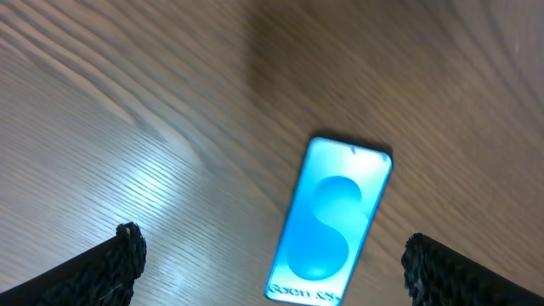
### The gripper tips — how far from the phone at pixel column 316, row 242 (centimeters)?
Around 15.3 centimeters, I'd say.

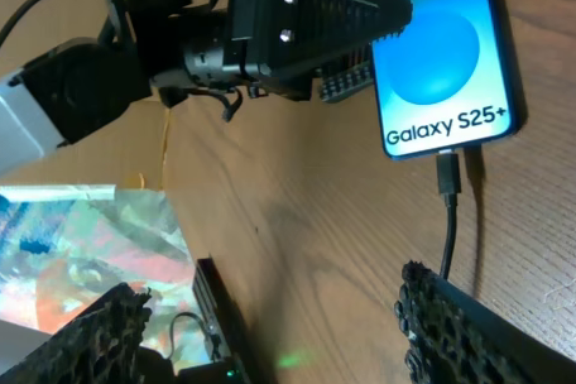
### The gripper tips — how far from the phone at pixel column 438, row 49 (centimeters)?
Around 20.9 centimeters, I'd say.

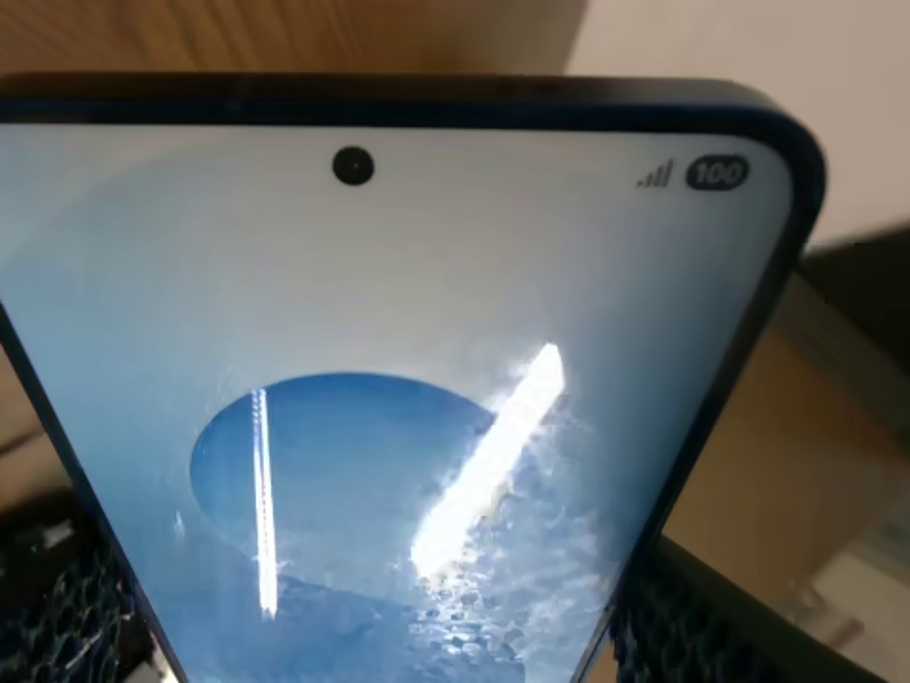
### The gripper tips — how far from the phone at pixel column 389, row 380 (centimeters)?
Around 4.2 centimeters, I'd say.

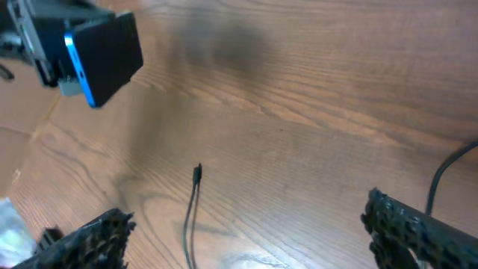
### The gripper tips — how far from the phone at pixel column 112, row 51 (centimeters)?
Around 26.0 centimeters, I'd say.

